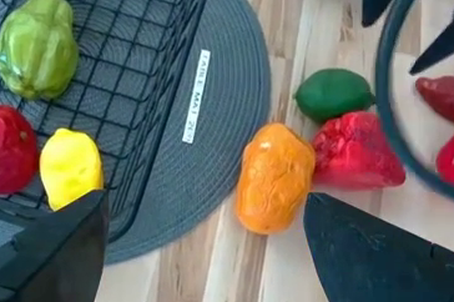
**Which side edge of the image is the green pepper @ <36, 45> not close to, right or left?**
right

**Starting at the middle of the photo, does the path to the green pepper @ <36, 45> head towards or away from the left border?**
towards

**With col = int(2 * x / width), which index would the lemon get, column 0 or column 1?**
column 0

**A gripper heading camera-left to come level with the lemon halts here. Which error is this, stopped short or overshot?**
stopped short

